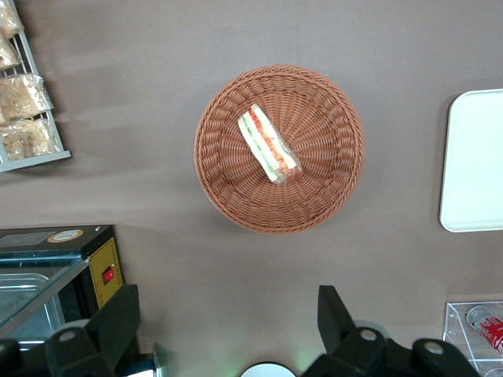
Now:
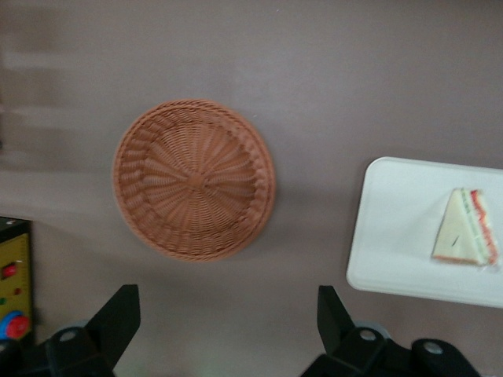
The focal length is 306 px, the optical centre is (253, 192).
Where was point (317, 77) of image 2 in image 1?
[387, 20]
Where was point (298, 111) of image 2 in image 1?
[371, 60]
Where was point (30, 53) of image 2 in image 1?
[86, 54]
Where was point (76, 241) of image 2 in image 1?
[161, 236]
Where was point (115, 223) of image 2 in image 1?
[198, 211]
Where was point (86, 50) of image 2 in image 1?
[141, 39]
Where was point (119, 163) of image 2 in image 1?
[200, 148]
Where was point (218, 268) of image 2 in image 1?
[307, 237]
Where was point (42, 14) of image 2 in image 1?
[92, 10]
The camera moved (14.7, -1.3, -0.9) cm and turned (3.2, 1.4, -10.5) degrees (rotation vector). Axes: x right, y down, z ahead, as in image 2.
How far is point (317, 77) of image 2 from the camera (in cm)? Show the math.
Same point in image 1: (387, 20)
Lens distortion: small
Corrected for the turn = (387, 20) rotated by (-3.2, -1.4, 10.5) degrees = (401, 69)
Disparity in x = 401 - 317 = 84 px
Pixels from centre = 401 - 253 = 148 px
Depth = (focal length × move right - pixels from centre × move ahead) / disparity = (306 × 14.7 - 148 × (-0.9)) / 84 = (4498.2 - (-133.2)) / 84 = 4631.4 / 84 = 55.1 cm
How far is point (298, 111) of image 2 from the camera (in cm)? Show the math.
Same point in image 1: (371, 60)
Lens distortion: small
Corrected for the turn = (371, 60) rotated by (-3.2, -1.4, 10.5) degrees = (380, 103)
Disparity in x = 380 - 298 = 82 px
Pixels from centre = 380 - 253 = 127 px
Depth = (focal length × move right - pixels from centre × move ahead) / disparity = (306 × 14.7 - 127 × (-0.9)) / 82 = (4498.2 - (-114.3)) / 82 = 4612.5 / 82 = 56.2 cm
